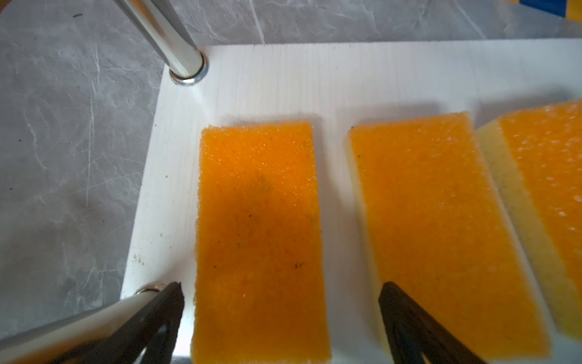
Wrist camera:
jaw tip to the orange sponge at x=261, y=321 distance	0.8 inches.
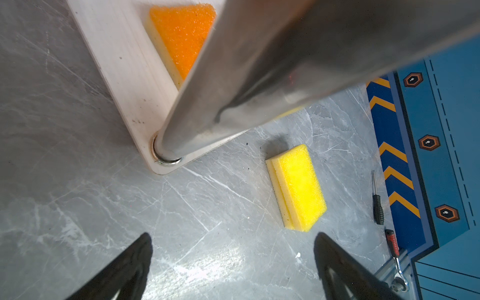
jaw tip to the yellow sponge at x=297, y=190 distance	7.8 inches.
